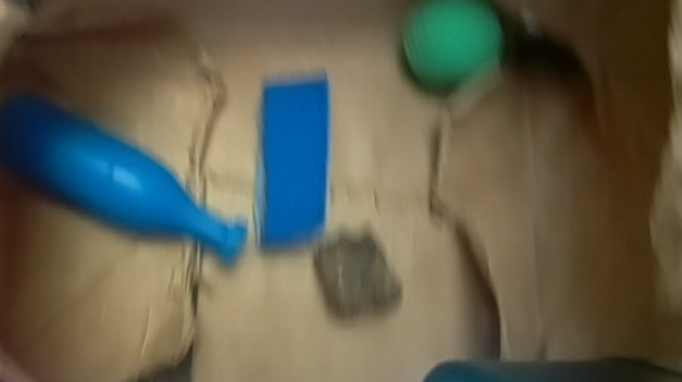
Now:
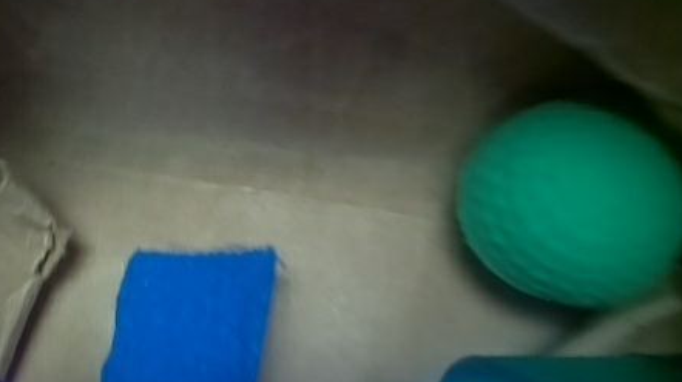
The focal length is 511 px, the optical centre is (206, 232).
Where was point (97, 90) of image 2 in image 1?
[219, 10]
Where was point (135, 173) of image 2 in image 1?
[243, 52]
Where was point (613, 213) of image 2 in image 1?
[467, 31]
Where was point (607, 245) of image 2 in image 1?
[466, 45]
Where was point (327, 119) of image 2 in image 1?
[335, 13]
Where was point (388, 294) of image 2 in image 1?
[376, 94]
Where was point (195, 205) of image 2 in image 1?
[277, 64]
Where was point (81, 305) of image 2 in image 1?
[230, 119]
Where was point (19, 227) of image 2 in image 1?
[195, 84]
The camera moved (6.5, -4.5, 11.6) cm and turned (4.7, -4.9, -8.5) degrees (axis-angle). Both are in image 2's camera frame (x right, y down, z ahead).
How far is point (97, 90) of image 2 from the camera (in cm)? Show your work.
Match in image 1: (219, 10)
Lens distortion: small
Corrected for the turn = (219, 10) rotated by (-4.7, 4.9, 8.5) degrees = (291, 64)
Shift in x = 291 - 97 = 194 px
Pixels from centre = 291 - 206 = 85 px
Depth = (focal length * move right - pixels from centre * move ahead) / shift = (511 * 6.5 - 85 * 11.6) / 194 = (3321.5 - 986) / 194 = 2335.5 / 194 = 12.0 cm
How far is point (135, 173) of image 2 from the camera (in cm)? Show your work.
Match in image 1: (243, 52)
Lens distortion: small
Corrected for the turn = (243, 52) rotated by (-4.7, 4.9, 8.5) degrees = (309, 106)
Shift in x = 309 - 135 = 174 px
Pixels from centre = 309 - 206 = 103 px
Depth = (focal length * move right - pixels from centre * move ahead) / shift = (511 * 6.5 - 103 * 11.6) / 174 = (3321.5 - 1194.8) / 174 = 2126.7 / 174 = 12.2 cm
